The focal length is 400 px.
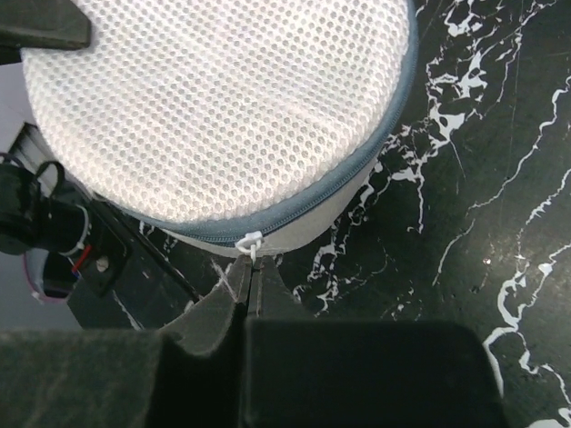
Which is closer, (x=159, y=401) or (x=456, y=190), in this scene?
(x=159, y=401)

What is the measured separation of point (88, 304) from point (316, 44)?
42.6 centimetres

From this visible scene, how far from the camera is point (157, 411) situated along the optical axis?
0.116ft

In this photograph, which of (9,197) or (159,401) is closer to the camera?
(159,401)

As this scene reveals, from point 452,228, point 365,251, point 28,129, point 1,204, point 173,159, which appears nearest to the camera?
point 173,159

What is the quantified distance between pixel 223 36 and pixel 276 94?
1.37 inches

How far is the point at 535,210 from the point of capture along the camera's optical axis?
259 millimetres

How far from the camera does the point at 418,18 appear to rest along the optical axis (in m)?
0.342

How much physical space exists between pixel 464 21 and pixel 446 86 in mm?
58

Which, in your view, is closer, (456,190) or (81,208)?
(456,190)

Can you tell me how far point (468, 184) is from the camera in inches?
11.17

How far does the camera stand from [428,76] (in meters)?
0.322

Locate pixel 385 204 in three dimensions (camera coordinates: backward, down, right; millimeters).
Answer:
(-310, -7, 78)

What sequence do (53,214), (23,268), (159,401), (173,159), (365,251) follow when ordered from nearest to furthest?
1. (159,401)
2. (173,159)
3. (365,251)
4. (53,214)
5. (23,268)

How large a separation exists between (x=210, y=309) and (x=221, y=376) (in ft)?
0.133

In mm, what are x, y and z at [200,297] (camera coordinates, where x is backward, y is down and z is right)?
(-380, 81, -83)

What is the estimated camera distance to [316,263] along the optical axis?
326 mm

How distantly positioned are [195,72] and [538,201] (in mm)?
230

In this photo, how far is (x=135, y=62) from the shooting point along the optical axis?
160 mm

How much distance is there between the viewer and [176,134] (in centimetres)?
15.6

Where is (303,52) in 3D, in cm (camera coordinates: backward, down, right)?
(-16.3, -6.7, 0.7)

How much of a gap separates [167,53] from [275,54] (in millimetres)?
45

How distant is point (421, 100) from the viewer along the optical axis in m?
0.319
